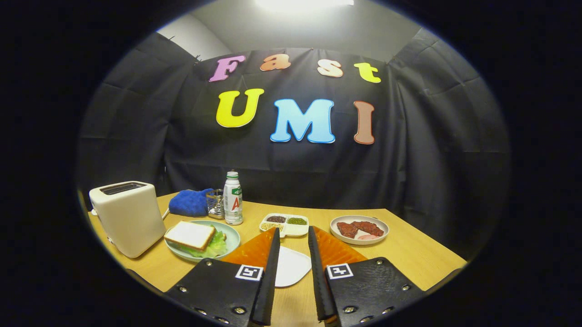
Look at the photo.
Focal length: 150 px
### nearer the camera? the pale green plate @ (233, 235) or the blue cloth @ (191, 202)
The pale green plate

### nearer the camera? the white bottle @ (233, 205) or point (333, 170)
The white bottle @ (233, 205)

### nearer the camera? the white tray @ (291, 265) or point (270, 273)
Point (270, 273)

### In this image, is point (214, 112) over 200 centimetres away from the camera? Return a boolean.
False

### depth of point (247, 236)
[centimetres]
Around 38.0 centimetres

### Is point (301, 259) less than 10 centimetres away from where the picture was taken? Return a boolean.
False

